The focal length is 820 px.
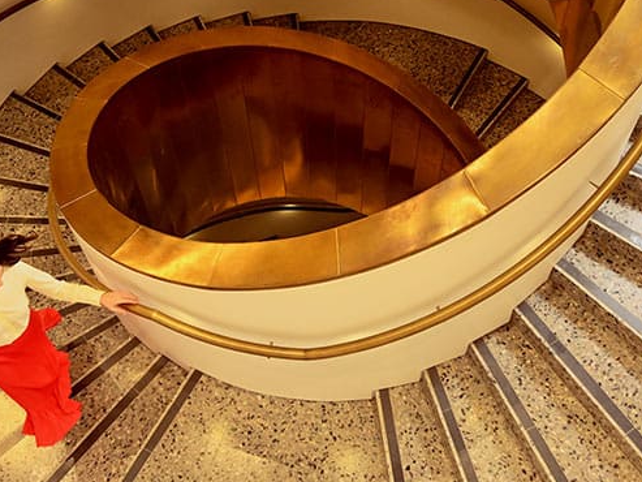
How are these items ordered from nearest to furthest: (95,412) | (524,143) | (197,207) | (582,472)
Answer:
1. (524,143)
2. (582,472)
3. (95,412)
4. (197,207)

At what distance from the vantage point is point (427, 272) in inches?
106

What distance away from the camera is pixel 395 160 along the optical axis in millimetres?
6041

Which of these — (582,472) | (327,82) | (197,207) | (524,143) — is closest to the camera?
(524,143)

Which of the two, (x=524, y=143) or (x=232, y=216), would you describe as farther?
(x=232, y=216)

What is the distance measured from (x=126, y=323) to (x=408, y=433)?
58.1 inches

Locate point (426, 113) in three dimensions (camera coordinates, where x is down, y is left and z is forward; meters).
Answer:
(-0.83, -0.69, 5.21)

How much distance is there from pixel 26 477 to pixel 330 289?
185 cm

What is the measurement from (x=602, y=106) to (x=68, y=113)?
2684mm

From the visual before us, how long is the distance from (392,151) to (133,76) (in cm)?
209

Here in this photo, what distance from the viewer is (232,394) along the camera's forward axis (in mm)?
3718

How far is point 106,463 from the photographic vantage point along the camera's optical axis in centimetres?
367

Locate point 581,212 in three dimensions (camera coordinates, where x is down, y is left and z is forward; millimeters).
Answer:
(-95, -875, 2661)

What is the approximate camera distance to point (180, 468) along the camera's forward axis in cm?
351

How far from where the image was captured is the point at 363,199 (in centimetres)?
679

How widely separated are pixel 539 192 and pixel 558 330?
2.99ft

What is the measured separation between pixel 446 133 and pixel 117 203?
2067 millimetres

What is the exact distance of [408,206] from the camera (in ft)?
8.39

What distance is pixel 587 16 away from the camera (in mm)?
3529

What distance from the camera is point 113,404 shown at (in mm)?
3890

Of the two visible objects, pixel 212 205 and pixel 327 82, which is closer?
pixel 327 82

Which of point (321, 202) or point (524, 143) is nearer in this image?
point (524, 143)

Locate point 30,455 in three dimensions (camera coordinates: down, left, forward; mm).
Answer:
(903, 1230, 3845)
